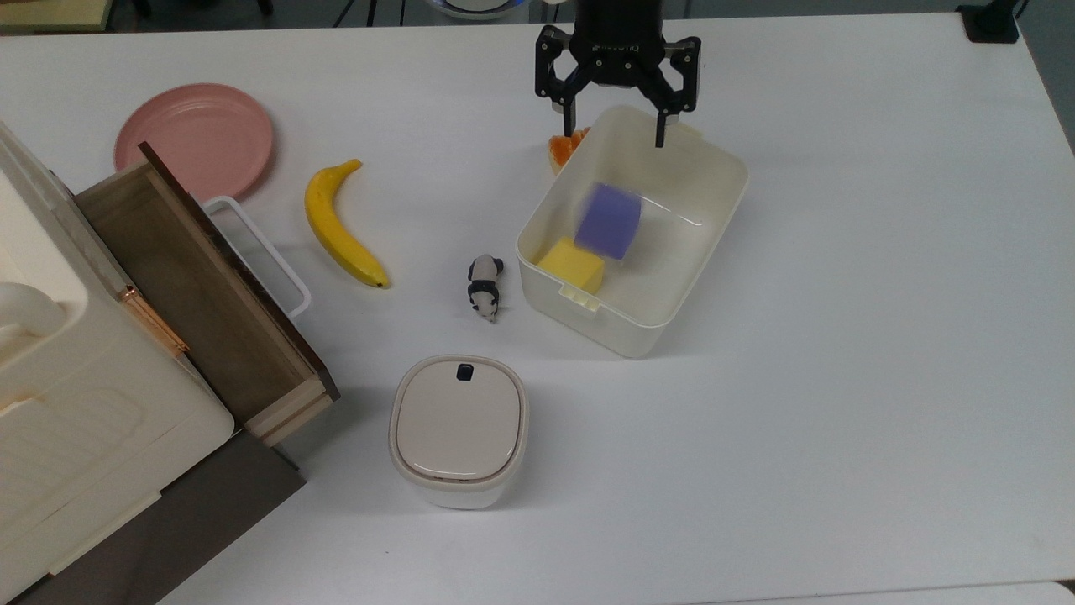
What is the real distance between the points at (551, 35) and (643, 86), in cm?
9.3
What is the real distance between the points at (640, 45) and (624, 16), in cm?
4.7
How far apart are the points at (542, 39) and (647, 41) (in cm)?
9.1
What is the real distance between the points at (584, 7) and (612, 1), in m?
0.027
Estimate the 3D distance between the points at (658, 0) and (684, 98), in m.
0.094
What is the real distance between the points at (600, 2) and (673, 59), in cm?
9.2
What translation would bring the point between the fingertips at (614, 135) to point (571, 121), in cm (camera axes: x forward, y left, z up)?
-0.6, 4.2, 1.2
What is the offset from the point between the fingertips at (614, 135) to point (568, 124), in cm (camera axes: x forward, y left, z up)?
-0.9, 4.5, 0.8
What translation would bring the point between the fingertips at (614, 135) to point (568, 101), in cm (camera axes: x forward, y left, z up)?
-2.5, 4.5, 2.7
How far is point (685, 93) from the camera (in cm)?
65.6
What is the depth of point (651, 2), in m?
0.593
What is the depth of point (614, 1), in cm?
58.3
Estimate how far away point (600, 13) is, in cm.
59.5
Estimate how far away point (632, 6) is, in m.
0.587
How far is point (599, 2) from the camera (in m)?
0.588
